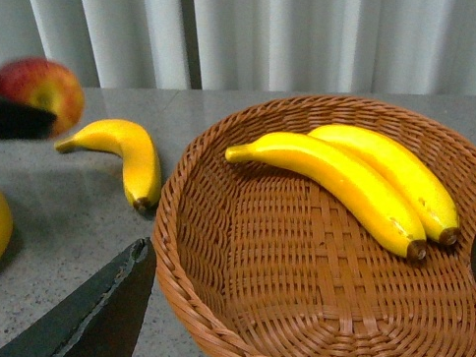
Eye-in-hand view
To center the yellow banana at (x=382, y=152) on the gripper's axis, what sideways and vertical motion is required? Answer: 95 mm right, then 108 mm down
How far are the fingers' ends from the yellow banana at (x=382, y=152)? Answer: 281 mm
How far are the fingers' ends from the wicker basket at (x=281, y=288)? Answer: 183 mm
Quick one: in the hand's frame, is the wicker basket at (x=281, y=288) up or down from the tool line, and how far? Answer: 144 mm down
